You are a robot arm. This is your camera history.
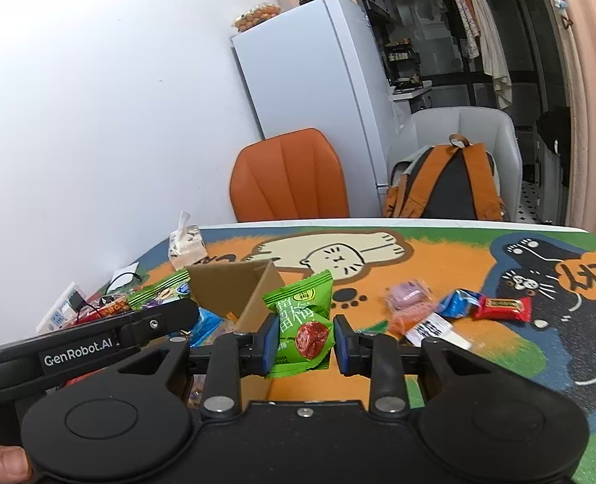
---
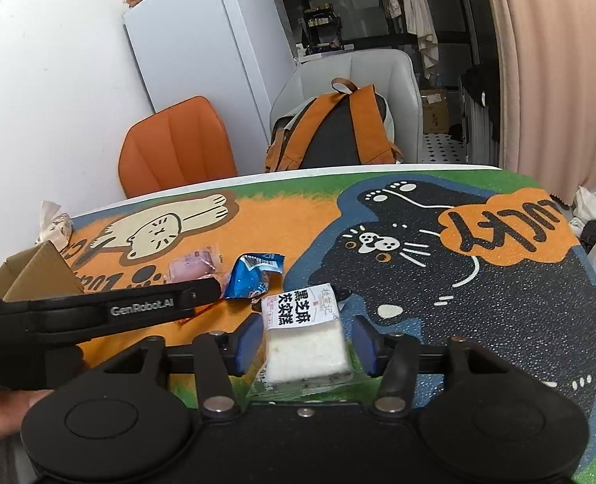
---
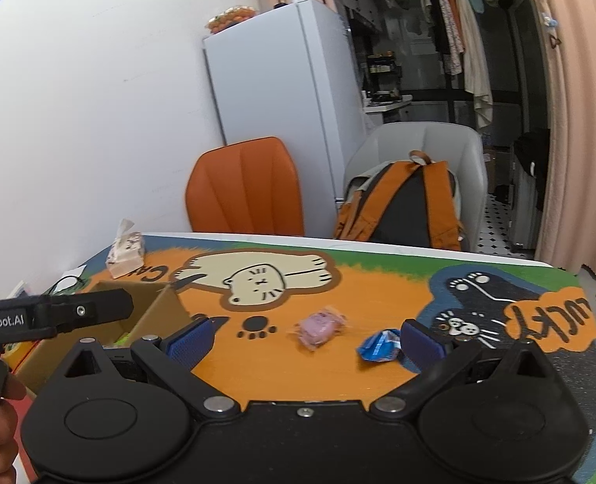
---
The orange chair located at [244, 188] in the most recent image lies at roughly 117.1 cm from the camera.
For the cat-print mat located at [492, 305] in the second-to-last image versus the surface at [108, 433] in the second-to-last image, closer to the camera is the surface at [108, 433] in the second-to-last image.
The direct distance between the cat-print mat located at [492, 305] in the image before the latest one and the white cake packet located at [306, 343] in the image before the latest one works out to 13.8 cm.
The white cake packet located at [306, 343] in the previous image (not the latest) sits 12.3 cm from the camera.
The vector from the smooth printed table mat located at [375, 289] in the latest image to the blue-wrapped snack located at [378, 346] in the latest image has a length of 13.3 cm.
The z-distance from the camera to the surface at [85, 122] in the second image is 81.1 cm.
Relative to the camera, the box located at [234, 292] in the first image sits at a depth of 40.1 cm.
